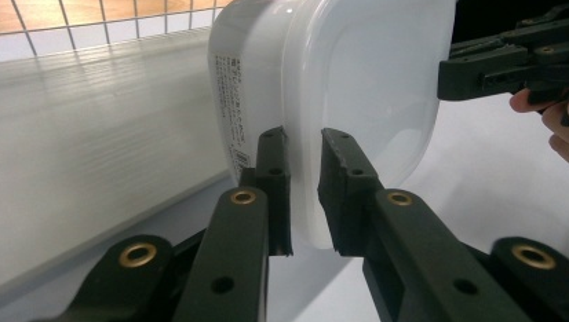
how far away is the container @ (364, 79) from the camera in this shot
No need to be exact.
Approximately 15 centimeters.
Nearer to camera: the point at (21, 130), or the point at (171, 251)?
The point at (171, 251).
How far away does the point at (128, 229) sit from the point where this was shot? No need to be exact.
Approximately 18 centimeters.
